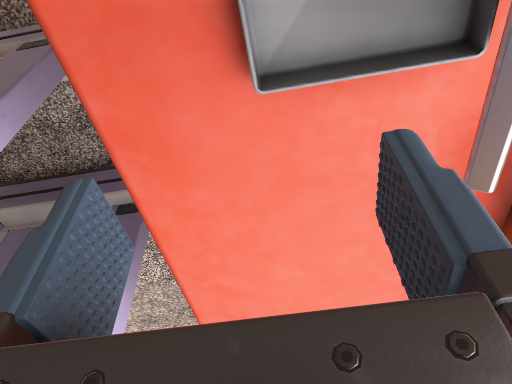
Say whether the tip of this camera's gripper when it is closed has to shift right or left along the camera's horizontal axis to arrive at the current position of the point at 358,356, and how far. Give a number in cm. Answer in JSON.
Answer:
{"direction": "right", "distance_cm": 2.1}

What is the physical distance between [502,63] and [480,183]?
0.062 m

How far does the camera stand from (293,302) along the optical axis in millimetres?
617

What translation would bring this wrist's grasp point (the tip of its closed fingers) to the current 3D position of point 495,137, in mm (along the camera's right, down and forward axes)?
(112, -26, 33)

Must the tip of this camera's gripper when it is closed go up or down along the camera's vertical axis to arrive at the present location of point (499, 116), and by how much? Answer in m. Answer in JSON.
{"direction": "up", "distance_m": 0.034}

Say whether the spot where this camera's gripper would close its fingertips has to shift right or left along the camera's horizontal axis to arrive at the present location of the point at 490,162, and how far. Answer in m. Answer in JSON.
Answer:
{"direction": "right", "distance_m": 0.116}

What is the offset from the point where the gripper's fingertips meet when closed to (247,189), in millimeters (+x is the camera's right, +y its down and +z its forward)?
(-6, -5, 316)

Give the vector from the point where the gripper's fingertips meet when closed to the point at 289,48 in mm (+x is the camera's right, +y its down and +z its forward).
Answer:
(35, -132, 200)

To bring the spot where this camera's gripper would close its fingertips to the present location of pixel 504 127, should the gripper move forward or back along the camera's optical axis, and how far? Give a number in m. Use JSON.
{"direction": "forward", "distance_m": 0.028}

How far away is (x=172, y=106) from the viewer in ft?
1.214

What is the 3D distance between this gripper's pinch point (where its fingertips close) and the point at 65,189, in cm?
5.9

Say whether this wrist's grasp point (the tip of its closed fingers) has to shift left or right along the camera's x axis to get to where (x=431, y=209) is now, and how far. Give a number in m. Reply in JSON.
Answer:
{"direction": "right", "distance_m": 0.047}

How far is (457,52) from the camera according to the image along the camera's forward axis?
31.8 cm

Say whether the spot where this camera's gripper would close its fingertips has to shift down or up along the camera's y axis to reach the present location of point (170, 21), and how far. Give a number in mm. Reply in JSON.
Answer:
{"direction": "up", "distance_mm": 150}

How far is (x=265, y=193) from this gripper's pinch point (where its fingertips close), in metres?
0.321

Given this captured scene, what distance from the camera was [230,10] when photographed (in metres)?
0.312

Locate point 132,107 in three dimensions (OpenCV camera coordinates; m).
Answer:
(-0.125, -0.085, 0.369)

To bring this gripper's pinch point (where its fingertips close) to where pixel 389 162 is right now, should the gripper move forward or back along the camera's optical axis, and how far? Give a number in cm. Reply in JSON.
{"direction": "back", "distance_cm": 2.3}
